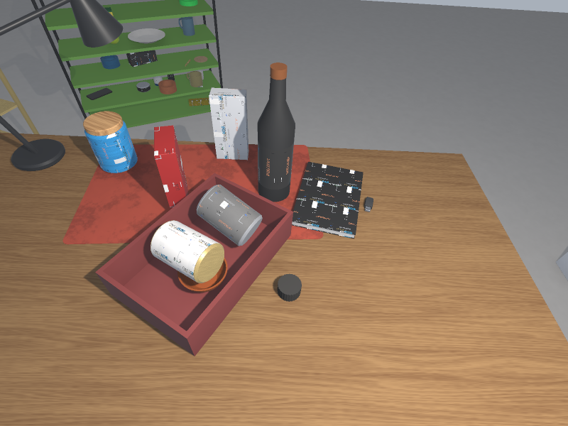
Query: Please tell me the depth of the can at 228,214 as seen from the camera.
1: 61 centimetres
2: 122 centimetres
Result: 1
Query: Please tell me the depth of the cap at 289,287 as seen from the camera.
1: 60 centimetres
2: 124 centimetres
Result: 1
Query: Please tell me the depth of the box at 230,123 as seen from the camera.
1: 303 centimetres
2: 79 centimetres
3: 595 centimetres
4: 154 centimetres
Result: 2
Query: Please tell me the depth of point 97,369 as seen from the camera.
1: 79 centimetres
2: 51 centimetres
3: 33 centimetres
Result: 2
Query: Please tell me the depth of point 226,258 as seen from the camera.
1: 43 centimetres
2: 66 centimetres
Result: 2
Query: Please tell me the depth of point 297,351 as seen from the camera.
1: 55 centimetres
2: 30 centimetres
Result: 1
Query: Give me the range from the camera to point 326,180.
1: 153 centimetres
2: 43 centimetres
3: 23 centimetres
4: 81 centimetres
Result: 4
